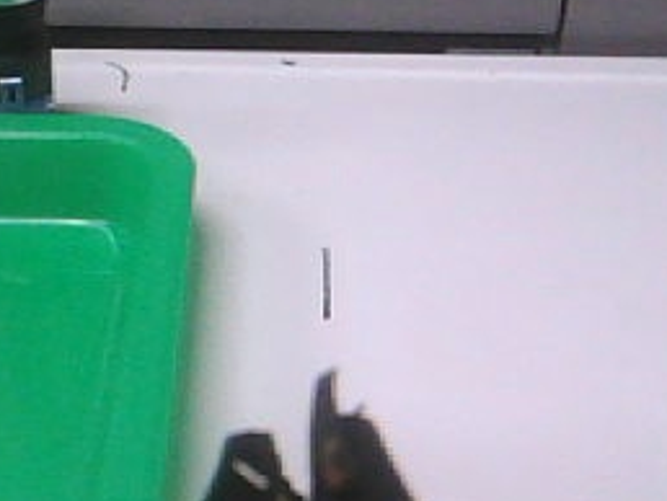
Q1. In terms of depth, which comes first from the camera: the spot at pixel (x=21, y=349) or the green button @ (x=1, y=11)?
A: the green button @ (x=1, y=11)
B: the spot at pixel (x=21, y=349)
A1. B

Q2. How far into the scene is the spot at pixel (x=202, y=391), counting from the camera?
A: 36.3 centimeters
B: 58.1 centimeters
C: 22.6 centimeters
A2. A

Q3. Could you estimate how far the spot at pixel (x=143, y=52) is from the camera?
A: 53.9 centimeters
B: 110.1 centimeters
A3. A

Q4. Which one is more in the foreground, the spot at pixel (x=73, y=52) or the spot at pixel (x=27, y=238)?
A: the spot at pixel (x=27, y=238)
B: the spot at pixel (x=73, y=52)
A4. A

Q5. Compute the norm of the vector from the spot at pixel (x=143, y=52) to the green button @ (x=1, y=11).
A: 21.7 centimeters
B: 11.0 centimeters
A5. B

